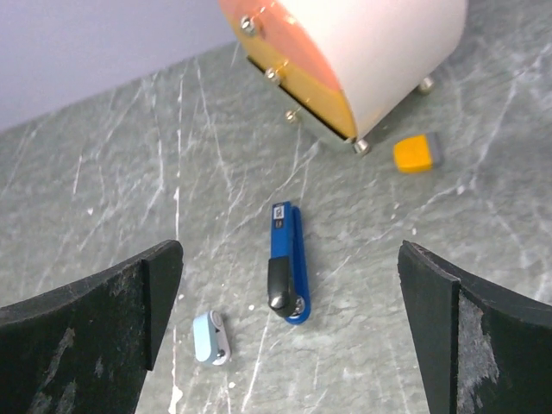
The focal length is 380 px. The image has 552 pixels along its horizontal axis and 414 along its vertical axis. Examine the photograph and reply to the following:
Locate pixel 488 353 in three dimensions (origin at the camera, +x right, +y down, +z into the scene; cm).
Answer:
(4.5, 3.1, 7.5)

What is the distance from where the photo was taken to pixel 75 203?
0.70 m

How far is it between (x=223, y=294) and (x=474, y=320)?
0.46m

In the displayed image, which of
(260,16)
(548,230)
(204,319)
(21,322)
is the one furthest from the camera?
(204,319)

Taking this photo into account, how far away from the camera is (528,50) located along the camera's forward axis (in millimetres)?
465

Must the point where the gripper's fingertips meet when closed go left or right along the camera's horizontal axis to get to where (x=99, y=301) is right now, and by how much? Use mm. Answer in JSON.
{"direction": "left", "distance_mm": 50}

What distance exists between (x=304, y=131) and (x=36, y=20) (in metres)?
0.48

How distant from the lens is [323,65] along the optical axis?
12.92 inches

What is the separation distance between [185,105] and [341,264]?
16.19 inches

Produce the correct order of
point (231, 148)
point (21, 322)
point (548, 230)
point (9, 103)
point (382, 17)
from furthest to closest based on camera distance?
1. point (9, 103)
2. point (231, 148)
3. point (548, 230)
4. point (382, 17)
5. point (21, 322)

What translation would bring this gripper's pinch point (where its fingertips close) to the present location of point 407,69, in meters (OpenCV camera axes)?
(0.129, -0.159, 0.223)

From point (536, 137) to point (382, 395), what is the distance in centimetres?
34.9

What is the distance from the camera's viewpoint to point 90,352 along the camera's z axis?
0.303 feet

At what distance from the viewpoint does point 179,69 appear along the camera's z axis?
720mm

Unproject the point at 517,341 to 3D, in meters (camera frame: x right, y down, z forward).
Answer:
(0.044, 0.024, 0.064)

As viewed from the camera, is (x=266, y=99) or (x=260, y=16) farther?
(x=266, y=99)

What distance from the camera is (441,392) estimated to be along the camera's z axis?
102 mm

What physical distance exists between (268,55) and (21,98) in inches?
25.23

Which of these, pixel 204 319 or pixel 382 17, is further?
pixel 204 319

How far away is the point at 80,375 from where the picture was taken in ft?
0.29

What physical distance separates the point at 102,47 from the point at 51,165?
25.3 centimetres

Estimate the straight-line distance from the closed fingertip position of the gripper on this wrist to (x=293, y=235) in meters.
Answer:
0.33

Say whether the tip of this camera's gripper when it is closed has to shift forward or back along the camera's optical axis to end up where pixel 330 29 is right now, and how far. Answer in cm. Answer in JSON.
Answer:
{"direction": "forward", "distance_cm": 16.4}

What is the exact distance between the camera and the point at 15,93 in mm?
789

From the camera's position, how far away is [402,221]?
0.45m

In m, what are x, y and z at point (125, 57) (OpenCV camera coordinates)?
(-0.281, -0.281, 0.719)
